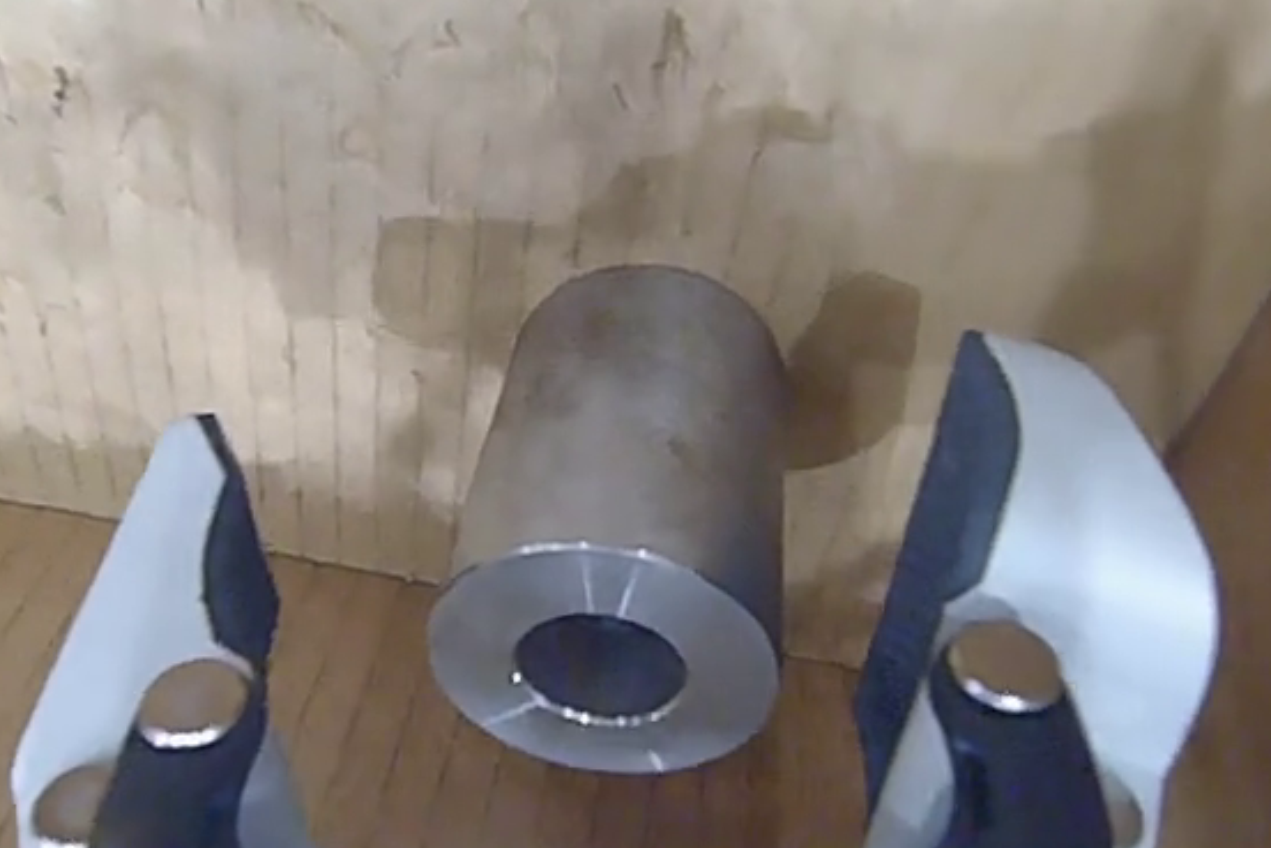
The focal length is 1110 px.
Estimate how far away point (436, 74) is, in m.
0.136
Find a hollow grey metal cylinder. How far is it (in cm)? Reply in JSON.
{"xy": [622, 528], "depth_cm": 11.8}
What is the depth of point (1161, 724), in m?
0.086
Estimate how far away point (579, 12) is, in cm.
12.9
